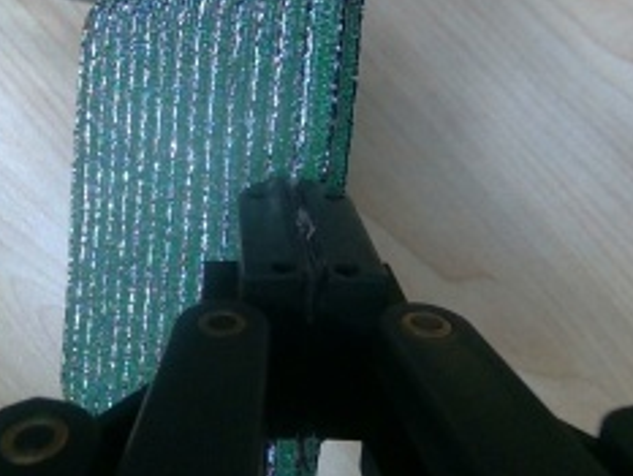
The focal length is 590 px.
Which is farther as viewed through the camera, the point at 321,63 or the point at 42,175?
the point at 42,175

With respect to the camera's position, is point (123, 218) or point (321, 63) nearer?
point (321, 63)

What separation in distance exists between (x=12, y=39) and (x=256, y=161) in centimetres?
12.6

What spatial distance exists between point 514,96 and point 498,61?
14 mm

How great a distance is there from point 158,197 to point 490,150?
124mm

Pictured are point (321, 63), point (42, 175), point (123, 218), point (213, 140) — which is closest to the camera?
point (321, 63)

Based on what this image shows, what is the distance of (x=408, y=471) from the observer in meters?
0.069

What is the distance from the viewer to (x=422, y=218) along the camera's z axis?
0.223 meters

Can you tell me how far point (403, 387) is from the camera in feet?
0.223

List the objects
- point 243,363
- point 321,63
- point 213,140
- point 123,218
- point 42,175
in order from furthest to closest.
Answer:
point 42,175
point 123,218
point 213,140
point 321,63
point 243,363

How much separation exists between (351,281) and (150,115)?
10.0 cm

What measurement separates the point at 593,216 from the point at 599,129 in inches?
1.23

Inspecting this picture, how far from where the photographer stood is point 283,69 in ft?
0.401

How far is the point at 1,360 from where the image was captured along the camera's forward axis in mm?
214

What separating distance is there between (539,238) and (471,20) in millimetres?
82

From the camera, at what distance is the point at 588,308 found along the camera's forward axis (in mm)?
236

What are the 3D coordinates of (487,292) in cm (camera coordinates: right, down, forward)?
(6.2, 2.0, 23.0)

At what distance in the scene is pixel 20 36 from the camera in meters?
0.195

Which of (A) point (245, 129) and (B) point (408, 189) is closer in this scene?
(A) point (245, 129)

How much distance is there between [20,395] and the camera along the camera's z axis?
0.217m

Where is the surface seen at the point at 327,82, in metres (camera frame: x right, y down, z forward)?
(0.002, -0.030, 0.114)

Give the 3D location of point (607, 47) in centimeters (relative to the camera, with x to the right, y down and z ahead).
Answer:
(10.1, -6.7, 22.0)

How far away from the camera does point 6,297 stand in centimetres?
21.0
